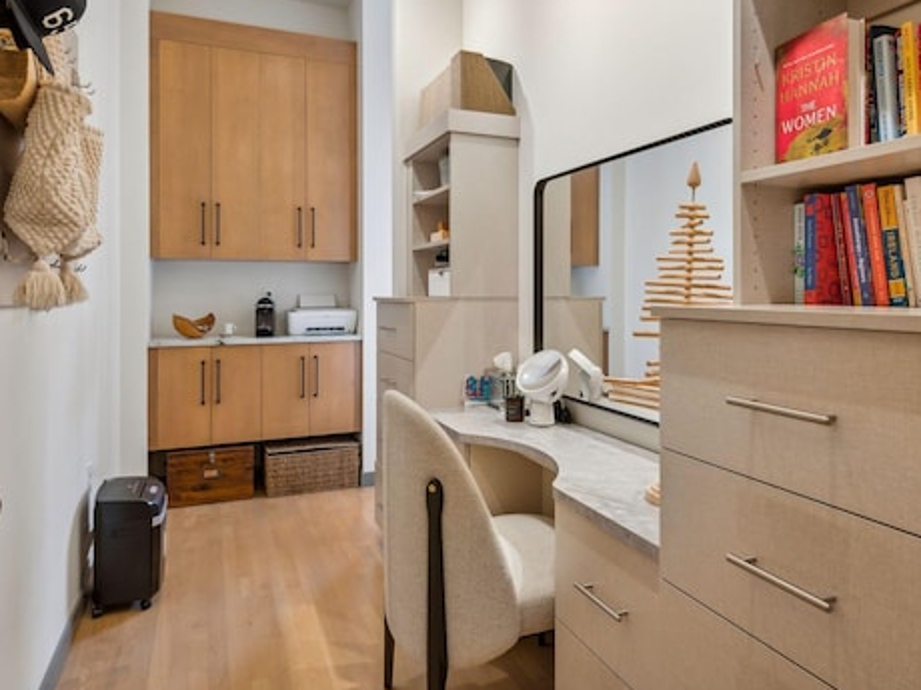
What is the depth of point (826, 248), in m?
1.222
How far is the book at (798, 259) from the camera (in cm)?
127.9
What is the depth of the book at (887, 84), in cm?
109.8
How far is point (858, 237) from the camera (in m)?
1.154
